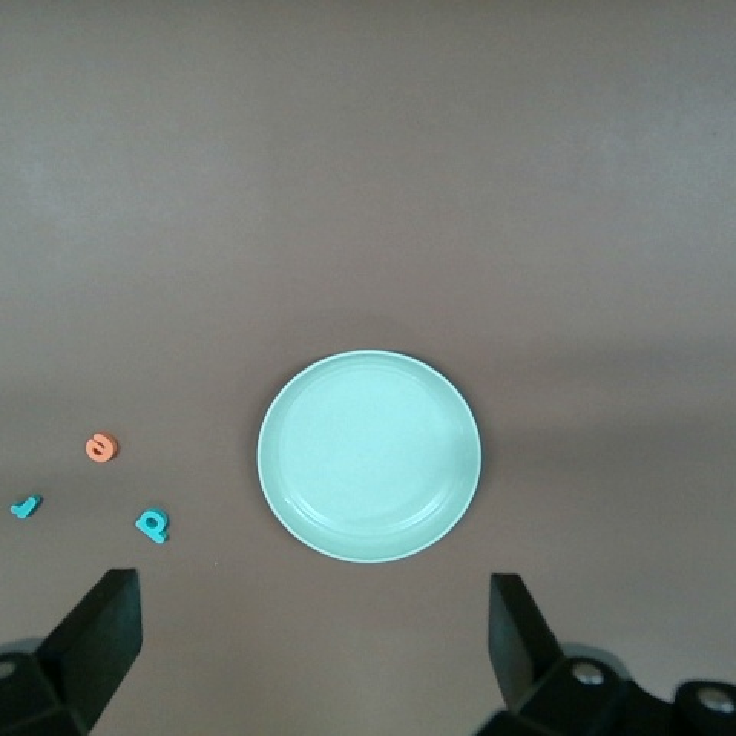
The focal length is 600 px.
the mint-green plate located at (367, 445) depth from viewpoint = 0.55 meters
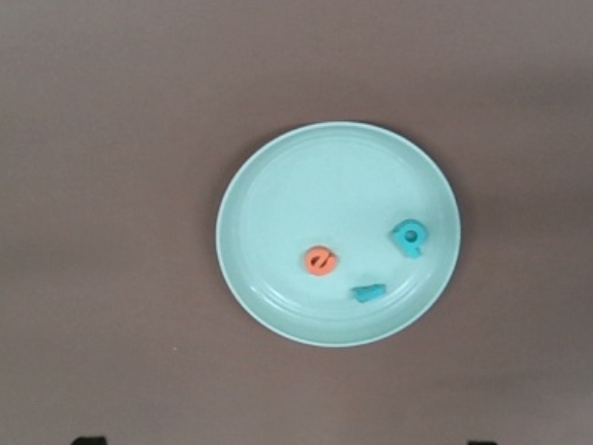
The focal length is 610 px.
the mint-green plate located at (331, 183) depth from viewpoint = 0.50 meters
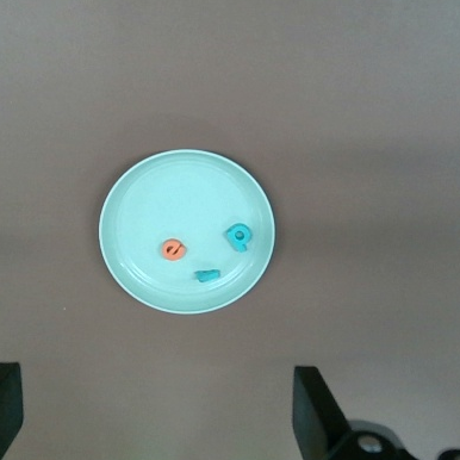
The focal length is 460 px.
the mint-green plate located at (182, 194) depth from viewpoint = 0.53 meters
